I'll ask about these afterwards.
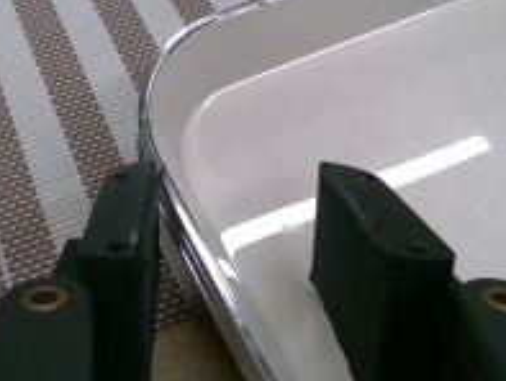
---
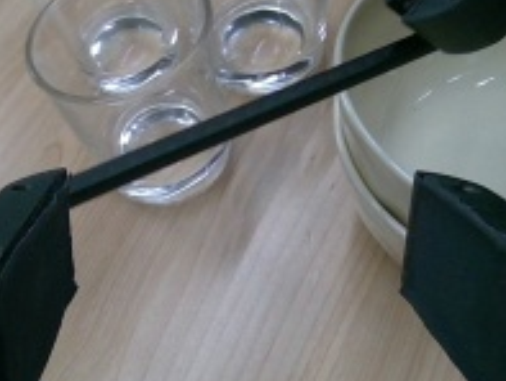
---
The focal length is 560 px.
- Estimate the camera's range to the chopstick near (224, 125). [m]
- About 0.130 metres.
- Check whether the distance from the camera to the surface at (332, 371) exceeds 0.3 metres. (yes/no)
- No.
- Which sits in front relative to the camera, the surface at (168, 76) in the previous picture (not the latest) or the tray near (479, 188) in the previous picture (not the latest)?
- The surface at (168, 76) in the previous picture (not the latest).
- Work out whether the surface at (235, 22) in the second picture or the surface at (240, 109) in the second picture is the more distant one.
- The surface at (235, 22) in the second picture.
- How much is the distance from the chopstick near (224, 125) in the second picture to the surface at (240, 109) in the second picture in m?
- About 0.005 metres.
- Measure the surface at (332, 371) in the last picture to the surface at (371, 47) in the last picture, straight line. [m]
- About 0.120 metres.
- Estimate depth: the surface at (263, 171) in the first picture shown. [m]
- About 0.127 metres.
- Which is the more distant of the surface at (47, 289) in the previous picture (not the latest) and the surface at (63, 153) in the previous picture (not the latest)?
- The surface at (63, 153) in the previous picture (not the latest).
